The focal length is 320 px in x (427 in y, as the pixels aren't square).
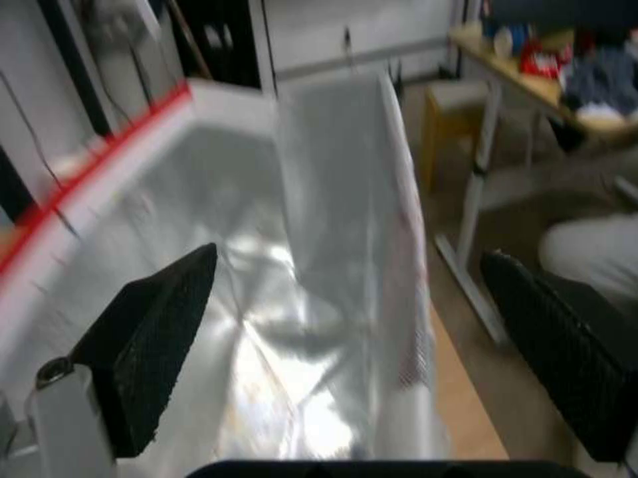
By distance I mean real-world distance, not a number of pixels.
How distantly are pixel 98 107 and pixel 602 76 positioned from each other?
150.2cm

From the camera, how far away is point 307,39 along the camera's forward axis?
249.0cm

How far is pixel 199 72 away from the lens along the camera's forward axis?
2330 millimetres

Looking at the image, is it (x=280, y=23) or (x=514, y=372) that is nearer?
(x=514, y=372)

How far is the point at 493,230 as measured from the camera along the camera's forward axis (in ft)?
5.288

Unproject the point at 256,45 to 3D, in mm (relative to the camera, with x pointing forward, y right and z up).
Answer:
(2365, -468, 1079)

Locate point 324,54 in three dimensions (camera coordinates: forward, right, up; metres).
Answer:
(2.578, 0.040, 1.118)

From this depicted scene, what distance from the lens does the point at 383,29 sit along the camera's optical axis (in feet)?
8.536

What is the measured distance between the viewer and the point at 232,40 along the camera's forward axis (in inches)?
90.07

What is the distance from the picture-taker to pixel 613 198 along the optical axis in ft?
5.575

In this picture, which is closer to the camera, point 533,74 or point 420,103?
point 533,74

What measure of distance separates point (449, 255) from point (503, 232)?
344 millimetres

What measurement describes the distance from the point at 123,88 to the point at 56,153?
0.588 metres

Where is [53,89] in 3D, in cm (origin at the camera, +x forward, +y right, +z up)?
(96.1, -80.1, 34.0)

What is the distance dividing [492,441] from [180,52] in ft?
8.227

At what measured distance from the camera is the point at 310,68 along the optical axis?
2.596 meters

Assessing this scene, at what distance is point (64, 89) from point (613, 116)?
1.496 m

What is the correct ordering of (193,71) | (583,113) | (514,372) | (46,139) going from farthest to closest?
(193,71) → (514,372) → (46,139) → (583,113)

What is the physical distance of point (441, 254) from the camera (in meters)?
1.524

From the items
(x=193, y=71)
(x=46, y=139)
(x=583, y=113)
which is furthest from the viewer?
(x=193, y=71)

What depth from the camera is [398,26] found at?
2622 millimetres

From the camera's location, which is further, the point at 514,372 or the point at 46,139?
the point at 514,372

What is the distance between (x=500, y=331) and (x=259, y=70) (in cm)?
209.7
